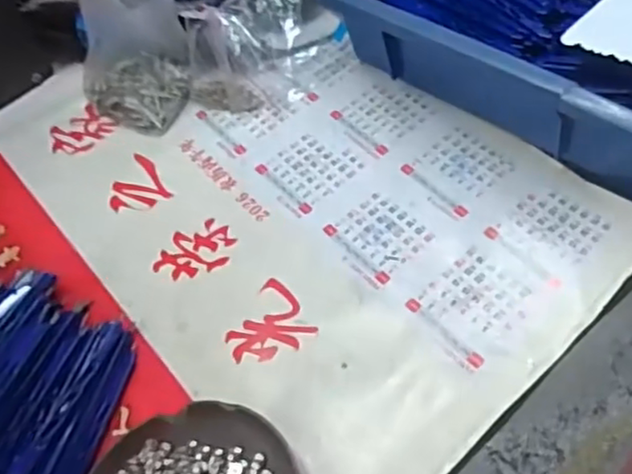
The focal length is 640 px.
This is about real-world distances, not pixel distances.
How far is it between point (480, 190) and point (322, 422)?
185mm

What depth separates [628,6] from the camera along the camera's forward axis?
428mm

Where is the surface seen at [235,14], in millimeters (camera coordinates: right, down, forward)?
(-57, -177, 524)

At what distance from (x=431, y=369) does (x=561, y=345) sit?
0.250 ft

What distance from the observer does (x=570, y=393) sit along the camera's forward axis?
33.4 cm

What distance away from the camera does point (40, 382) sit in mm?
407

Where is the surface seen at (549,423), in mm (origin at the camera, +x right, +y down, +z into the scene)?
(127, 101, 328)

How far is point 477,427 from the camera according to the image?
33.8 cm

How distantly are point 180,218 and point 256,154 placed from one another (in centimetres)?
7.2

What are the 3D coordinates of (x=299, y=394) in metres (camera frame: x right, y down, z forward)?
(-0.006, 0.090, 0.378)

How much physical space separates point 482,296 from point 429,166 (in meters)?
0.112

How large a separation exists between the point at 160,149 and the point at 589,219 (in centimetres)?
32.3

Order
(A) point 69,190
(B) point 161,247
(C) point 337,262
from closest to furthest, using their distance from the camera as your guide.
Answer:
(C) point 337,262 → (B) point 161,247 → (A) point 69,190

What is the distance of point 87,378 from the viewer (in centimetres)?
40.8

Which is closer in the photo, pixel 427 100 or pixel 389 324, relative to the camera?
pixel 389 324

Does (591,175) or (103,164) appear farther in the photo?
(103,164)

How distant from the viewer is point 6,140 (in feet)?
1.839

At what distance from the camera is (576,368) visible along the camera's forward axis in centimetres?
33.9

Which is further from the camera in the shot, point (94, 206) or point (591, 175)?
point (94, 206)

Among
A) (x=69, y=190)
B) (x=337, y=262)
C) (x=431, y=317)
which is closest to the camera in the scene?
(x=431, y=317)

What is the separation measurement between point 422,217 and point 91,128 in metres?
0.284

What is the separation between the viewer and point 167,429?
14.80 inches

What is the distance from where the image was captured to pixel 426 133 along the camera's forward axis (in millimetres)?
467
